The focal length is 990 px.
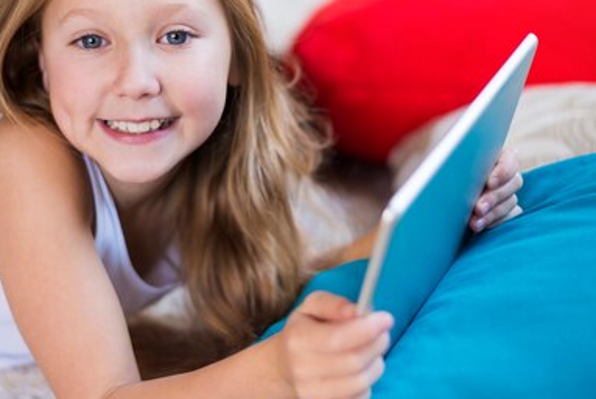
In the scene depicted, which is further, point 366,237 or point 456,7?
point 456,7

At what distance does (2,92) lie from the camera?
102 cm

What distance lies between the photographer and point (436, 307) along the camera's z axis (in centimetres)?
88

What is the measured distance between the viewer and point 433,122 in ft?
4.76

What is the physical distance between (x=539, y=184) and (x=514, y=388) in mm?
354

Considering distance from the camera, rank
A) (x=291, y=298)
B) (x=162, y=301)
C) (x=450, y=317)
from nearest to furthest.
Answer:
1. (x=450, y=317)
2. (x=291, y=298)
3. (x=162, y=301)

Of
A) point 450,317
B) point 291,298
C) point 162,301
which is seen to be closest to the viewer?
point 450,317

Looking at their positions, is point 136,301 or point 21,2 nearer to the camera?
point 21,2

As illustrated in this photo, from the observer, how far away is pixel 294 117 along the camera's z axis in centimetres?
125

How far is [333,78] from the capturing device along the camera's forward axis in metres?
1.49

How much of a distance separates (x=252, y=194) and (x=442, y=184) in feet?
1.48

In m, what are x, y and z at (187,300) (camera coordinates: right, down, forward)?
(-0.15, 0.14, 1.34)

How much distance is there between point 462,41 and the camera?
4.76 feet

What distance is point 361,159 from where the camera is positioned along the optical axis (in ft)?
5.43

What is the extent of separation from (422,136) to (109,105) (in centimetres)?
63

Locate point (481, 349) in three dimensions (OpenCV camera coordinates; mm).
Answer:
(144, 118, 787)

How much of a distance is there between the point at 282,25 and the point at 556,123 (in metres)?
1.25

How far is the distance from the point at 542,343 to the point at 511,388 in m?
0.05

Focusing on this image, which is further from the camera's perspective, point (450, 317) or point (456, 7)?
point (456, 7)

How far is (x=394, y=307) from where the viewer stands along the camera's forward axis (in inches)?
31.5

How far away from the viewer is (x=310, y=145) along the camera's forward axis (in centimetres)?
124

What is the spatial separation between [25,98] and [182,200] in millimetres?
230

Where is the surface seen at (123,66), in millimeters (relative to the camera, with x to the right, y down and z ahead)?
(-163, -125, 918)
